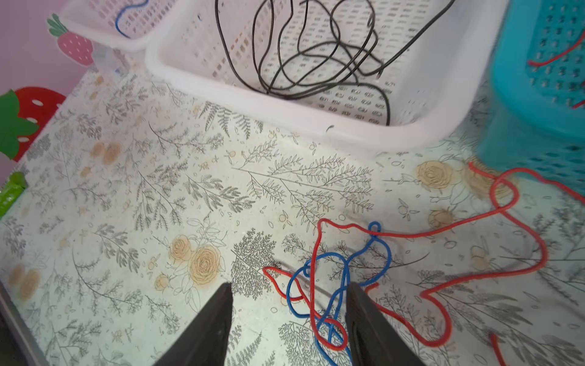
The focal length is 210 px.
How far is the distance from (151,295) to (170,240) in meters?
0.058

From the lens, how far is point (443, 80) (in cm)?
11.5

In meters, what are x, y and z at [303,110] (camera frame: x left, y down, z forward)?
(-0.009, -0.038, 0.125)

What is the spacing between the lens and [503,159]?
154 mm

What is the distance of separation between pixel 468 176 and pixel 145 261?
355 millimetres

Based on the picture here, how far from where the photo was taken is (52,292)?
27.5 centimetres

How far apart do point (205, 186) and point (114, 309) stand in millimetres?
169

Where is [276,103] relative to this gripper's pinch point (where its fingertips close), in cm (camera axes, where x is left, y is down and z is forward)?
(0.7, -9.6, 3.8)

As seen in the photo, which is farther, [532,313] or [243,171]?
[243,171]

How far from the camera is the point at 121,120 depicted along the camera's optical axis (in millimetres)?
359

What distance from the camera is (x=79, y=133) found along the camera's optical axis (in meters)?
0.383

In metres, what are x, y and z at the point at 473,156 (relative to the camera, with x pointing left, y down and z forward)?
(-0.169, -0.019, 0.187)

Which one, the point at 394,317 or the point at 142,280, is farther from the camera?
the point at 142,280

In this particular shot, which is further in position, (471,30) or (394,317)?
(394,317)

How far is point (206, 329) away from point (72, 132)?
52.0cm

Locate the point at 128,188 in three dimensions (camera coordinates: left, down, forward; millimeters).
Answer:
(235, 14, 299)

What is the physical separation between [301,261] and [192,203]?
15.4 cm

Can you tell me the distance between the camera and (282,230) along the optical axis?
0.214m

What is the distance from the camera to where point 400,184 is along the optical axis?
197mm

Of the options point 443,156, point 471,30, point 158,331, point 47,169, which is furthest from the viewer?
point 47,169

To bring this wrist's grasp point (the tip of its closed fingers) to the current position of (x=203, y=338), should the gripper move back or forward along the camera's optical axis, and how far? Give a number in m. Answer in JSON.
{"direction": "back", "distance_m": 0.030}

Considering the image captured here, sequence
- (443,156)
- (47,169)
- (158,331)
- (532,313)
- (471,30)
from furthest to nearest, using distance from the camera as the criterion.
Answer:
1. (47,169)
2. (158,331)
3. (443,156)
4. (532,313)
5. (471,30)

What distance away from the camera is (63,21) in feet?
0.978

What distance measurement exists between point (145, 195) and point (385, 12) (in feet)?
1.286

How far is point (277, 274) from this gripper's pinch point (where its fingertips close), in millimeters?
114

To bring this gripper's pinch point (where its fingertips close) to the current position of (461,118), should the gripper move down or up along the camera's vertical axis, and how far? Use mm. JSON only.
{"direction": "up", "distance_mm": 78}

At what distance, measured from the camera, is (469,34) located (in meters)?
0.115
